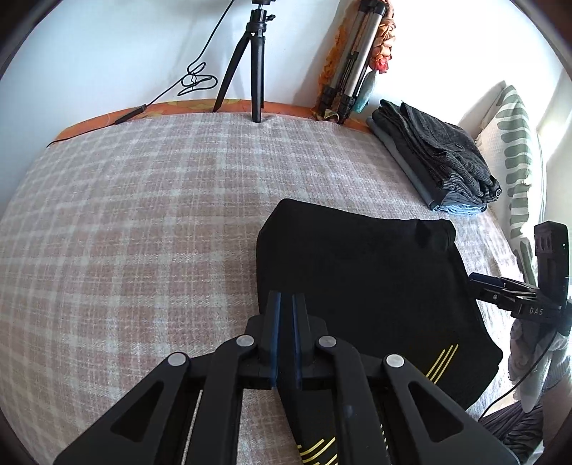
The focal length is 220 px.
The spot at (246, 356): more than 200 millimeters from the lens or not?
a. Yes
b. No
b

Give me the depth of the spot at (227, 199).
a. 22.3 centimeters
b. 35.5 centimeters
a

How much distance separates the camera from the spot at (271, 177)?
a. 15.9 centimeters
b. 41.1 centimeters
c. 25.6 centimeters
c

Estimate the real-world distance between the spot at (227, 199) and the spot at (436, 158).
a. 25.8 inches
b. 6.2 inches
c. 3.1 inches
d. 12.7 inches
d

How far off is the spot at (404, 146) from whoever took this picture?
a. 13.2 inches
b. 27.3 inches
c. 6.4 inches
a

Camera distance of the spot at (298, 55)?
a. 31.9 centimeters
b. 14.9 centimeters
a

